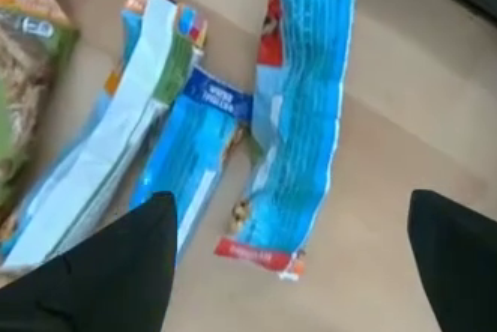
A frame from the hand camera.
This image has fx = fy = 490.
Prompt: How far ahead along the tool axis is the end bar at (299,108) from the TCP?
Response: 2.9 in from the fingertips.

